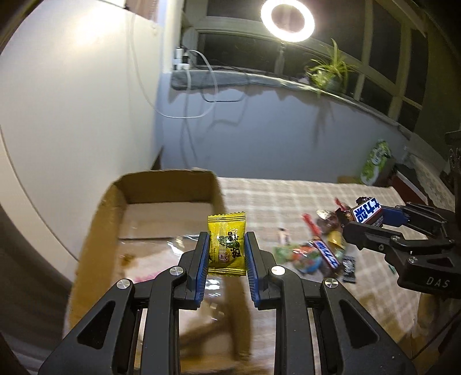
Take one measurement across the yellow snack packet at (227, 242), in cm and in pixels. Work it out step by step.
Actual size ≈ 4.5 cm
Opposite edges: (227, 213), (227, 276)
Size in pixels = 276 - 213 = 63 px
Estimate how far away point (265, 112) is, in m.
0.670
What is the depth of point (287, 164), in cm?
83.7
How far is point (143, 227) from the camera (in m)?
0.248
